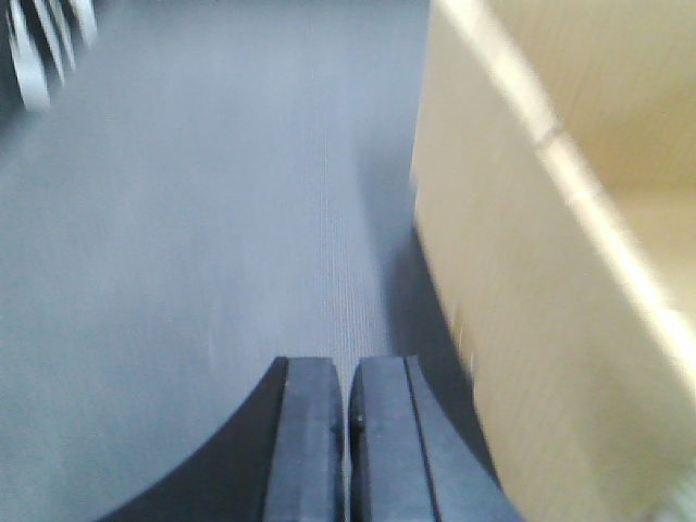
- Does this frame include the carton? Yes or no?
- yes
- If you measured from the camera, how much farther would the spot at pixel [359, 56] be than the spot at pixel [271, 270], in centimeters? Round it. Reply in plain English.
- Taking the spot at pixel [271, 270] as the reference, the spot at pixel [359, 56] is farther away by 25 centimetres.
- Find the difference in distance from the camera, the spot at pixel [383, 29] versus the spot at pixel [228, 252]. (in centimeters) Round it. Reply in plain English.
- The spot at pixel [383, 29] is farther from the camera than the spot at pixel [228, 252] by 29 centimetres.
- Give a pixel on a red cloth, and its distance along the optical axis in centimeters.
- I don't see any red cloth in this image.
